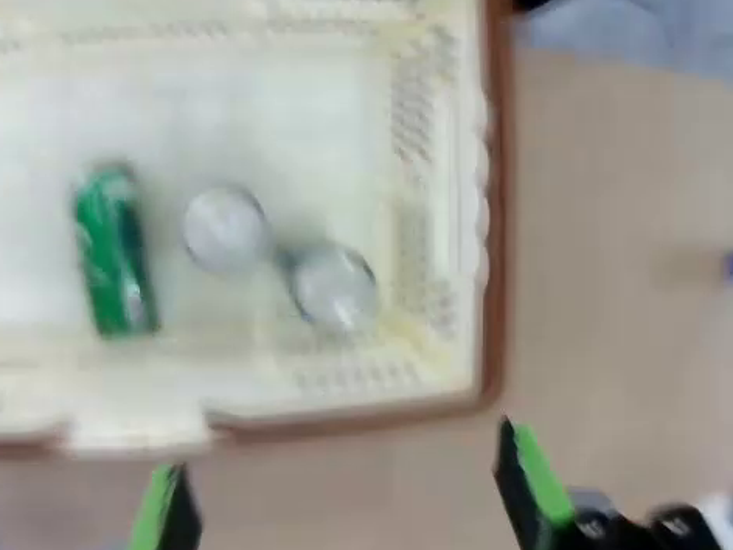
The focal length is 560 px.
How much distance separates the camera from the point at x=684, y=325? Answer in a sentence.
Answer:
The point at x=684, y=325 sits about 23.1in away.
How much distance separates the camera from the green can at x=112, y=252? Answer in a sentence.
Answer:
The green can at x=112, y=252 sits about 14.5in away.
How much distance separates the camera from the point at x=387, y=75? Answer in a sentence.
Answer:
The point at x=387, y=75 sits about 16.2in away.
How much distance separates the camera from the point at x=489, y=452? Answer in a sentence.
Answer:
The point at x=489, y=452 sits about 21.3in away.
